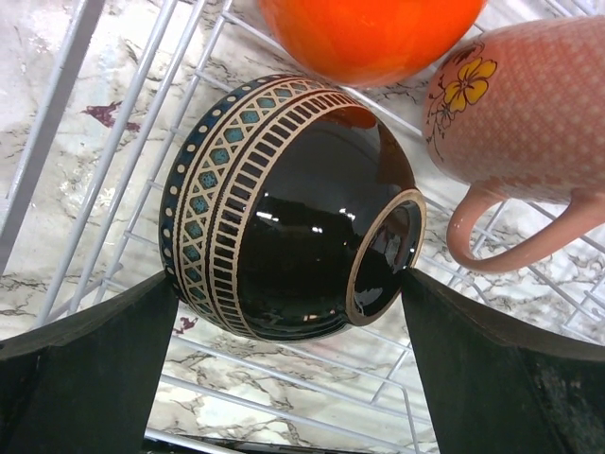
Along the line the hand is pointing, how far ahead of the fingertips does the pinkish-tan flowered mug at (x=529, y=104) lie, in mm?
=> 34 mm
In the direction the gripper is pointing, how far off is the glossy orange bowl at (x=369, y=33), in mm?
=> 69 mm
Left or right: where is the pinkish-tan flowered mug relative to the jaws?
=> Right
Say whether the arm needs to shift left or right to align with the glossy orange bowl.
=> Right
